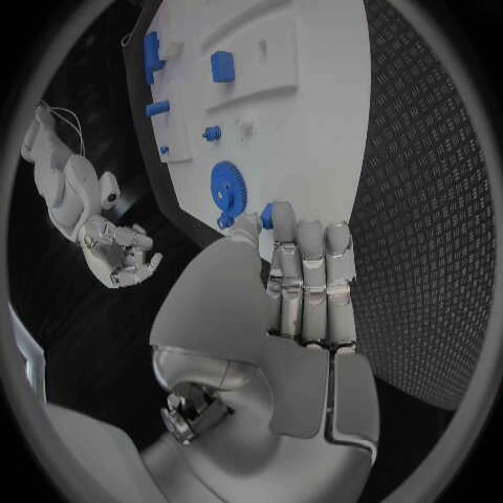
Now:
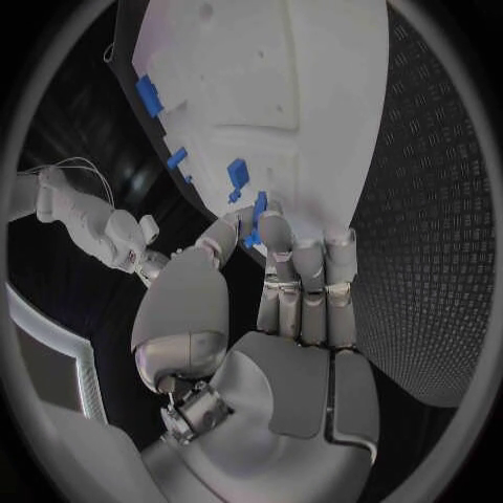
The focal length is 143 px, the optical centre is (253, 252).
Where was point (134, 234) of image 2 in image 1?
[90, 181]
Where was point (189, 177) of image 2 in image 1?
[164, 149]
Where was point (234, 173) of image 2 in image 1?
[220, 59]
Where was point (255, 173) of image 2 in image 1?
[243, 67]
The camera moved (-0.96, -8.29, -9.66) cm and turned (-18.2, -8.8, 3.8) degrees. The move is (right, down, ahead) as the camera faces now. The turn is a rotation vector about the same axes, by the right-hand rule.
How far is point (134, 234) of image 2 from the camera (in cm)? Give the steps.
In image 1: (90, 181)
Lens distortion: too large to triangulate
Depth ≈ 23.2 cm
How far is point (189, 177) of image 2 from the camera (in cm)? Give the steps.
In image 1: (164, 149)
Lens distortion: too large to triangulate
Depth ≈ 27.8 cm
